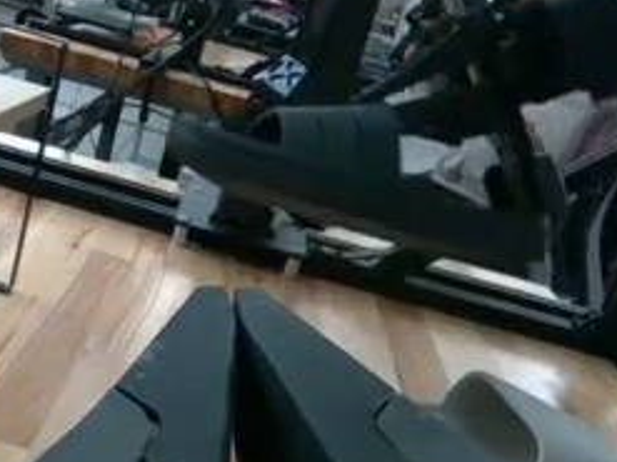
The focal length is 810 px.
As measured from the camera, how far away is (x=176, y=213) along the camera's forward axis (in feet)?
2.475

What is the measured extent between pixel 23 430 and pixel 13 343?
3.53 inches

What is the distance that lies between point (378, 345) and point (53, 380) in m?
0.288

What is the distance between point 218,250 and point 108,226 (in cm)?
10.5

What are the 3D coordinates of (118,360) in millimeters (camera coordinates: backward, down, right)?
(-513, 84, -123)

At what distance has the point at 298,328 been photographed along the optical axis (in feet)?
0.304

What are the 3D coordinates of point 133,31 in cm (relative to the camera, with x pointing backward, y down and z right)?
(-190.4, -48.5, -42.4)

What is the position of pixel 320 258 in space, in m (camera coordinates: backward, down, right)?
(-0.769, 0.025, 0.009)

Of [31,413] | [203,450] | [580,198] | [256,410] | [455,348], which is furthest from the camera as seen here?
[580,198]

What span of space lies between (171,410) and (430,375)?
0.595m

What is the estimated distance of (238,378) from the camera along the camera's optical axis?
0.084 m

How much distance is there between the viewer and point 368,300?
2.480 ft

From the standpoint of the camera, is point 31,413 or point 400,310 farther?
point 400,310

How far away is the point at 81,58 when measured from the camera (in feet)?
5.642

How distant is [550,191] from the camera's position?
498 mm

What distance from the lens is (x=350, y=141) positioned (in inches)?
19.22

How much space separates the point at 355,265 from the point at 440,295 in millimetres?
85

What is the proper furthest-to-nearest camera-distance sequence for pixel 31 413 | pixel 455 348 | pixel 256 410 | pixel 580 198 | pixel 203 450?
pixel 580 198
pixel 455 348
pixel 31 413
pixel 256 410
pixel 203 450

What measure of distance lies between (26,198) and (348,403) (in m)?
0.705

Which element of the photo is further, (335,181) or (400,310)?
(400,310)

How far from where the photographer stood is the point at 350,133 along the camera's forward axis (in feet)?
1.606

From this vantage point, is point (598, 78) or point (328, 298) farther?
point (328, 298)

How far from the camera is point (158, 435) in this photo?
2.55 inches
